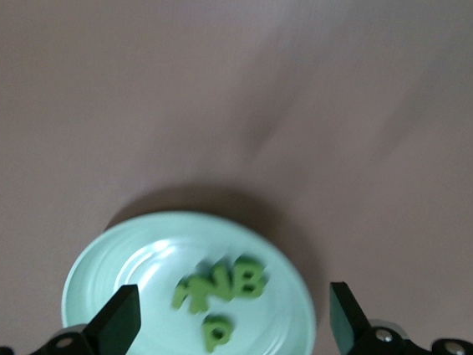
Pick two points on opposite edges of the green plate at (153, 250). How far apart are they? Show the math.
True span ≈ 19.0 cm
Opposite edges: (63, 290), (307, 290)
Span in pixels = 307 − 63 = 244 px
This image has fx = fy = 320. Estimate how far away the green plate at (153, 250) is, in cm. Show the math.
Distance = focal length × true span / span in pixels = 320 × 19.0 / 244 = 24.9 cm
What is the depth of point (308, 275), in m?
0.27
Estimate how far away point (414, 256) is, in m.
0.26
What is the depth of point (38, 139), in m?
0.24
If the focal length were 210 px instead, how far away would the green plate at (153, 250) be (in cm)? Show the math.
Distance = focal length × true span / span in pixels = 210 × 19.0 / 244 = 16.4 cm
